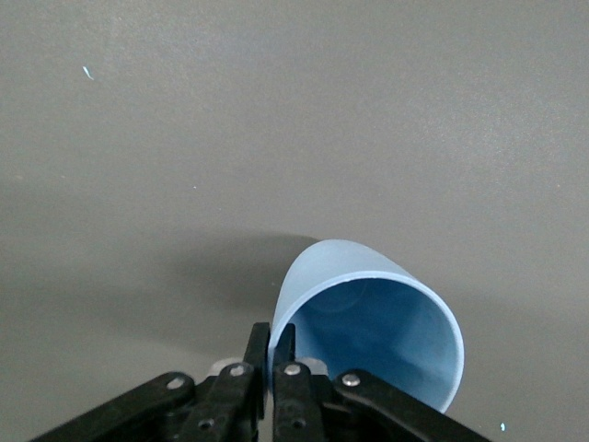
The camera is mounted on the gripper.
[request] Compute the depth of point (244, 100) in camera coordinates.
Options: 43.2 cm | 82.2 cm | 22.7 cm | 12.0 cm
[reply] 22.7 cm
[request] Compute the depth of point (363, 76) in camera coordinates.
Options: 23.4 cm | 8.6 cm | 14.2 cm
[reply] 23.4 cm
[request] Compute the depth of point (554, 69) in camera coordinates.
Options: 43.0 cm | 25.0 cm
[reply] 25.0 cm
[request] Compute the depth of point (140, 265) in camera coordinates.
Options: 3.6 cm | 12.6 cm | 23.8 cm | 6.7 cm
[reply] 23.8 cm
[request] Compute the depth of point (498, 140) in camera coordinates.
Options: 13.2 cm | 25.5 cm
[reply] 25.5 cm
